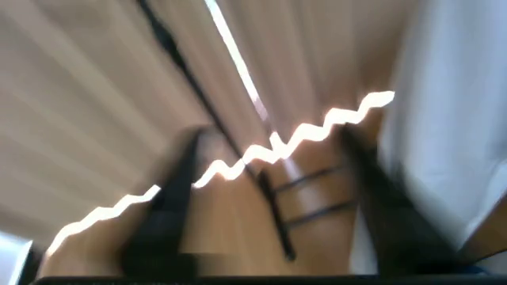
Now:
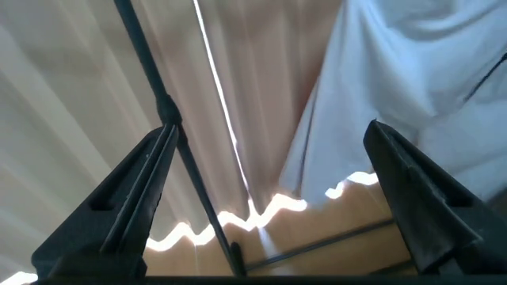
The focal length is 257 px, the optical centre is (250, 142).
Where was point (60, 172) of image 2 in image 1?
[98, 125]
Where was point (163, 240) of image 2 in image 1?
[200, 179]
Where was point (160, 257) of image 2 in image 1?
[199, 193]
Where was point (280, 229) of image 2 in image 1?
[305, 155]
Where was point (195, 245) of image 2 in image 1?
[226, 180]
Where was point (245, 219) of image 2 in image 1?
[271, 149]
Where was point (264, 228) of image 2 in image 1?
[289, 157]
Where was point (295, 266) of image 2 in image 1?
[319, 186]
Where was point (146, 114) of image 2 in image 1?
[153, 58]
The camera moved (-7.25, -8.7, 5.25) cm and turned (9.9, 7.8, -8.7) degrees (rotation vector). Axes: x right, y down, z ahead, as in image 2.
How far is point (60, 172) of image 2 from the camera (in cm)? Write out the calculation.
Same point in image 1: (98, 125)
Lens distortion: small
Corrected for the turn = (98, 125) rotated by (-9.9, -7.8, 8.7) degrees = (49, 142)
Shift in y = 142 - 172 = -30 px
Pixels from centre = 142 - 142 = 0 px
Depth = (focal length · move down - pixels from centre · move ahead) / shift = (257 · (-8.7) - 0 · 5.25) / (-30) = (-2235.9 - 0) / (-30) = -2235.9 / (-30) = 74.5 cm
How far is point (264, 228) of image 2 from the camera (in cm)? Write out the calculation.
Same point in image 1: (289, 157)
Lens distortion: small
Corrected for the turn = (289, 157) rotated by (-9.9, -7.8, 8.7) degrees = (248, 205)
Shift in y = 205 - 228 = -23 px
Pixels from centre = 205 - 142 = 63 px
Depth = (focal length · move down - pixels from centre · move ahead) / shift = (257 · (-8.7) - 63 · 5.25) / (-23) = (-2235.9 - 330.75) / (-23) = -2566.65 / (-23) = 111.6 cm
